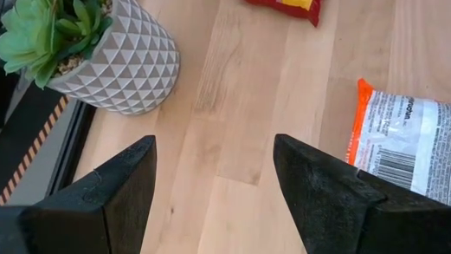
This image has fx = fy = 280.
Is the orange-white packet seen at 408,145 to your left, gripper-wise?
no
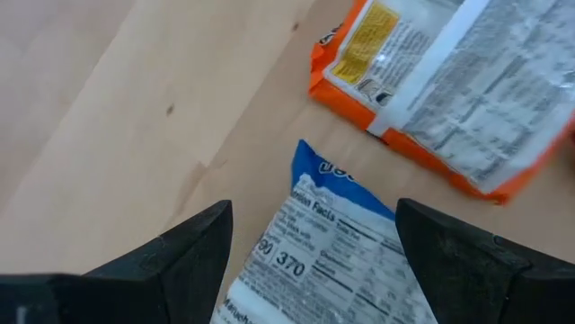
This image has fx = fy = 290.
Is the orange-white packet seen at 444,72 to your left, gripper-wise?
no
